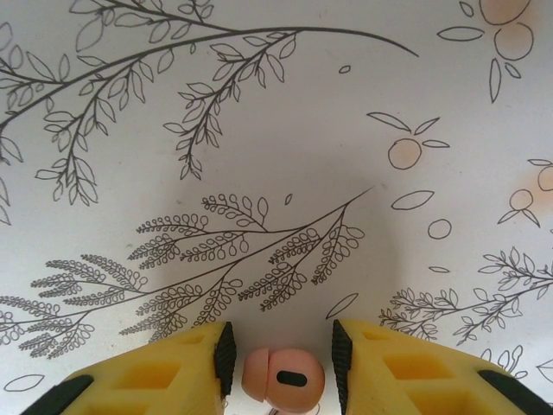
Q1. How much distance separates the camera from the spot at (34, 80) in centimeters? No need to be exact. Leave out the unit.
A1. 8

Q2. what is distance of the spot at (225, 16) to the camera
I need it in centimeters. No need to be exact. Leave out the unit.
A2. 8

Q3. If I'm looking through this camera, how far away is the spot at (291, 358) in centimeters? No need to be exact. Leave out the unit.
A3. 9

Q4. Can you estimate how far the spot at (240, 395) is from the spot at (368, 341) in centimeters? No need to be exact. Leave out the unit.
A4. 4

